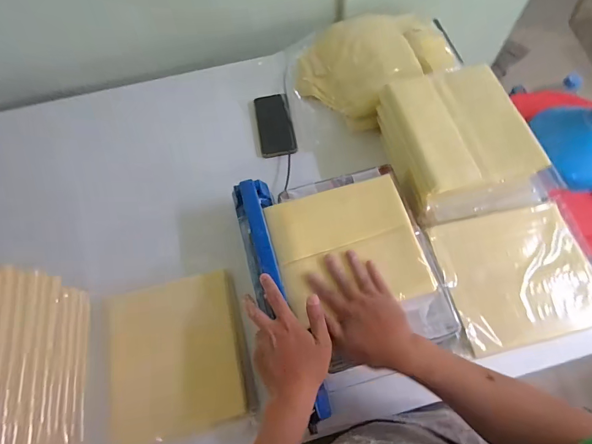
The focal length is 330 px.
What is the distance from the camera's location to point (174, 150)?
0.731 meters

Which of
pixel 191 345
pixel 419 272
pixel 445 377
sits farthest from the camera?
pixel 191 345

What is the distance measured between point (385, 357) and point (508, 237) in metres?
0.286

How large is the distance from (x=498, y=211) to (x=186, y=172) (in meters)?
0.601

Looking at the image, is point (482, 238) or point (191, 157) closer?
point (482, 238)

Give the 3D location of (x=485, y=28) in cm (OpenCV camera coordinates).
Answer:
(67.0, -68.4, 115.0)

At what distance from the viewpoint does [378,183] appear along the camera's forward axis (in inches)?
21.17

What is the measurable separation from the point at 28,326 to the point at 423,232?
1.949 feet

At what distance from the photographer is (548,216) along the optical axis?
534mm

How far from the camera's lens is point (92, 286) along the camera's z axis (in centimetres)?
63.4

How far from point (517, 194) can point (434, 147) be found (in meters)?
0.152

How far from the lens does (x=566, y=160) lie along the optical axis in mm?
949

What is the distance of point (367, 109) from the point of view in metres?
0.688

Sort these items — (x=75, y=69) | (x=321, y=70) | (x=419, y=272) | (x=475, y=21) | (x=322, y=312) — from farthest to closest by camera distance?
(x=475, y=21)
(x=321, y=70)
(x=75, y=69)
(x=419, y=272)
(x=322, y=312)

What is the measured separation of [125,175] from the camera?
67.6 cm

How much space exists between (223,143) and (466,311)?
59.5cm

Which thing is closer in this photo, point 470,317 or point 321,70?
point 470,317

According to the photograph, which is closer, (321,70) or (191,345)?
(191,345)

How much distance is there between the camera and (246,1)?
776 mm

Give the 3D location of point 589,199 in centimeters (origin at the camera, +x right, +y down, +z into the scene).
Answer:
(87.8, -6.7, 95.8)

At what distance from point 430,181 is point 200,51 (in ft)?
1.965

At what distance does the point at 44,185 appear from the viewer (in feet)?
1.946

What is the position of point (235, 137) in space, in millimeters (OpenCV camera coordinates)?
(-138, -195, 780)
